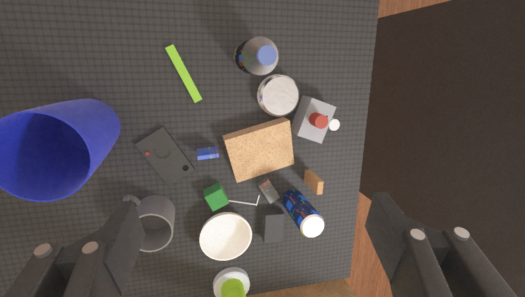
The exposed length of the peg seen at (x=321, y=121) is 3 cm.
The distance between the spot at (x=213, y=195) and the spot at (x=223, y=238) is 14 cm.
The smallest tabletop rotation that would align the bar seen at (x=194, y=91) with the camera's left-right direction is 65 deg.
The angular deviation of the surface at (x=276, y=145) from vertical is 70 deg.
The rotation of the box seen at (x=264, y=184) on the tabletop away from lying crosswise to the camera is 59 deg.
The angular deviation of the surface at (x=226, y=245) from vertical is 44 deg.
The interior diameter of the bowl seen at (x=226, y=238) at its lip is 11 cm.
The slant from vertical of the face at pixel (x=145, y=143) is 89 deg.
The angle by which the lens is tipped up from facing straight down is 21 deg.
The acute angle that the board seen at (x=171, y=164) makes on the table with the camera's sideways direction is 60 deg.
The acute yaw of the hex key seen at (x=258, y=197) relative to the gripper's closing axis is 17 deg.
